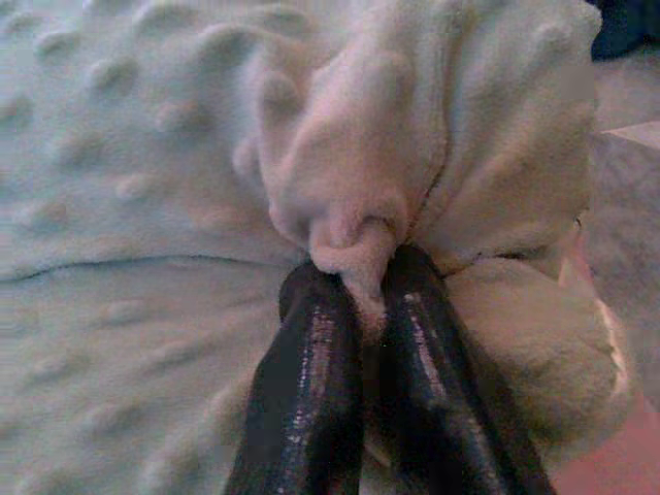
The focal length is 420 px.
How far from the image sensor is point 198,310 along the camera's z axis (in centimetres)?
10.3

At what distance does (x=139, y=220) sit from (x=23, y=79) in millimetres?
50

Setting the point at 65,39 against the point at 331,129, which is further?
the point at 65,39

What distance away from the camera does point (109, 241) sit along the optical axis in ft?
0.333

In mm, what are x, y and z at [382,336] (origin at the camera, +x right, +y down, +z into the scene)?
(9, 15, 70)

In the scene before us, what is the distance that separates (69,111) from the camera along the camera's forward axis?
10.0cm

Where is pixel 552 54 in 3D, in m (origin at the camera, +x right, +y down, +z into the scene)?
(0.048, -0.041, 0.090)

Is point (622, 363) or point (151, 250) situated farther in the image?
point (151, 250)

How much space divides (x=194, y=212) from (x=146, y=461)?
0.174 feet

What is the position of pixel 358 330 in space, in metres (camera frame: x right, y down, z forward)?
(0.005, 0.014, 0.069)

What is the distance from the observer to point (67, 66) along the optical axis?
10.3cm

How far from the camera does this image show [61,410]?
0.090m

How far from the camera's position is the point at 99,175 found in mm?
99

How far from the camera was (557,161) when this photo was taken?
9.7cm

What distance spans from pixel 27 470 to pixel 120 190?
62 mm

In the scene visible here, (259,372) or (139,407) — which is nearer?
(259,372)

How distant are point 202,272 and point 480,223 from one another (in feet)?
0.228

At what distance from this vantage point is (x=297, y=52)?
93mm

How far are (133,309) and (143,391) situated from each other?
0.021m

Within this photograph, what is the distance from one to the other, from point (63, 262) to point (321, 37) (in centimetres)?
8.4

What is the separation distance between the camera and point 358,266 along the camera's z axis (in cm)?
7.5
